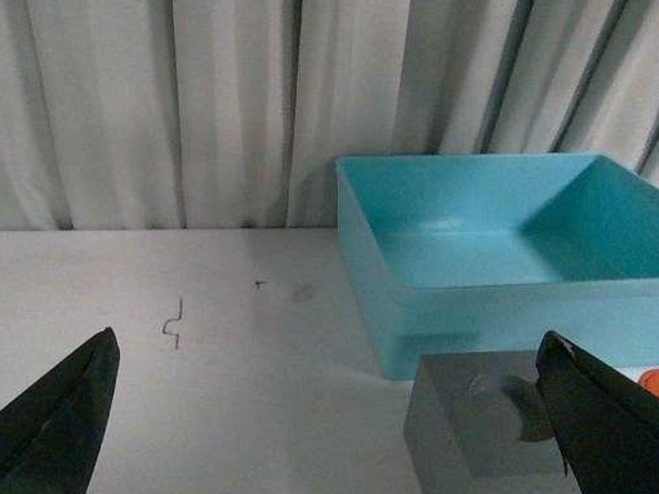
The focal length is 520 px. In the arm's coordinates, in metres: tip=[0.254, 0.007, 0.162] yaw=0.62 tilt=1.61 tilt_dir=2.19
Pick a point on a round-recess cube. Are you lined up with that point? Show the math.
Round-recess cube: pixel (490, 440)
Spot straight below the gripper: below the image
Offset right in the image ≈ 0.120 m
Offset up in the image ≈ 0.117 m
Image right, in the arm's axes = (cos(yaw), sin(yaw)) = (cos(0.62), sin(0.62)) = (0.814, 0.581)
Image up, in the arm's axes = (-sin(yaw), cos(yaw)) = (-0.581, 0.814)
Move = offset right × image right + offset up × image up = 0.120 × (0.814, 0.581) + 0.117 × (-0.581, 0.814) = (0.030, 0.165) m
New position = tip + move = (0.254, 0.007) + (0.030, 0.165) = (0.284, 0.172) m
Distance to move = √(0.030² + 0.165²) = 0.168 m
Lined up (within 0.02 m)? 0.168 ≥ 0.02, so no
